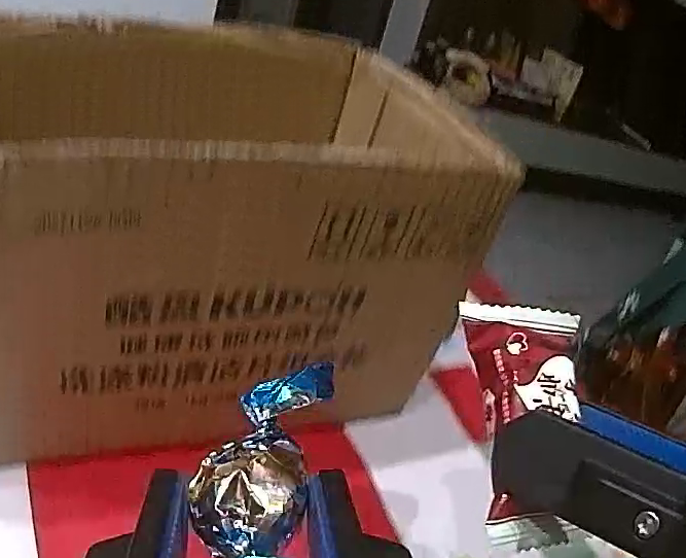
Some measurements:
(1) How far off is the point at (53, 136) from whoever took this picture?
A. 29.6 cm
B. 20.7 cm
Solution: A
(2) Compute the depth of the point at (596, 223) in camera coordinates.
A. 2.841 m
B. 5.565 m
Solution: A
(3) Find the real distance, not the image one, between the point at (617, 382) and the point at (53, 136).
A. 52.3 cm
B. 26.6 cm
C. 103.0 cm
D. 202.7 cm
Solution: A
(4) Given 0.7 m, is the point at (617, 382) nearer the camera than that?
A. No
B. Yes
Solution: B
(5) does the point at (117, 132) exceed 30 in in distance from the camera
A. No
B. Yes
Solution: A
